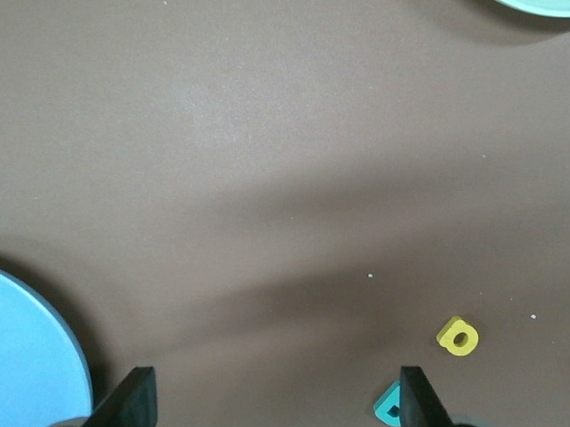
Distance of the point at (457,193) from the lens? 27.6 cm
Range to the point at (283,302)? 29.0 cm
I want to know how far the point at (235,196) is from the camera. 27.9 cm
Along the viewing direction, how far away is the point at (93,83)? 27.0 cm
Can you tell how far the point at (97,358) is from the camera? 29.9 cm
